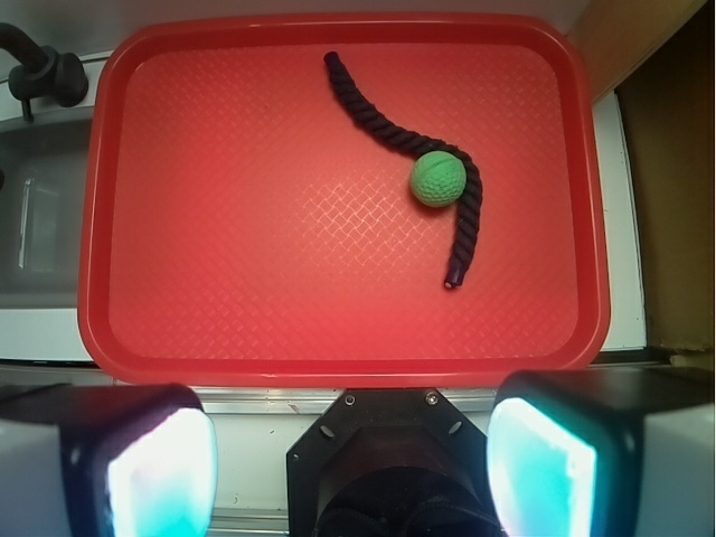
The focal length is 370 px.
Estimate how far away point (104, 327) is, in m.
0.291
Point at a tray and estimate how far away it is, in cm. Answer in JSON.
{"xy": [225, 280], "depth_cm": 29.5}
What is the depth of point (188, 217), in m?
0.301
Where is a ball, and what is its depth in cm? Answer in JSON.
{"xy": [437, 179], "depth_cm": 26.9}
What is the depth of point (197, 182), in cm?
30.3
